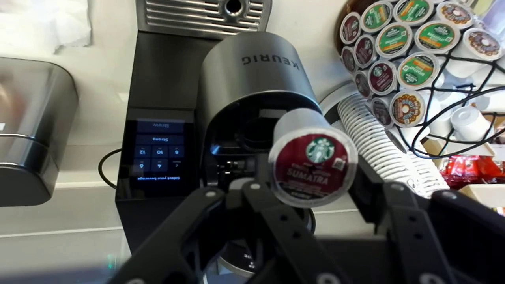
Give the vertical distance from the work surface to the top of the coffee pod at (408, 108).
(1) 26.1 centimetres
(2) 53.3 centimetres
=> 1
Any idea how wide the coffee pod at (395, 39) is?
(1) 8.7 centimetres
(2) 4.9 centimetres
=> 2
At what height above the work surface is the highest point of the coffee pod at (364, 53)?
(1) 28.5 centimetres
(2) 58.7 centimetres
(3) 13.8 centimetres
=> 3
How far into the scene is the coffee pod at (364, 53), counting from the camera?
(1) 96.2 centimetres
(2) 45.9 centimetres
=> 2
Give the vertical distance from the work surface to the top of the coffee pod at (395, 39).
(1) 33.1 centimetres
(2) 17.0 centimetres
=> 2
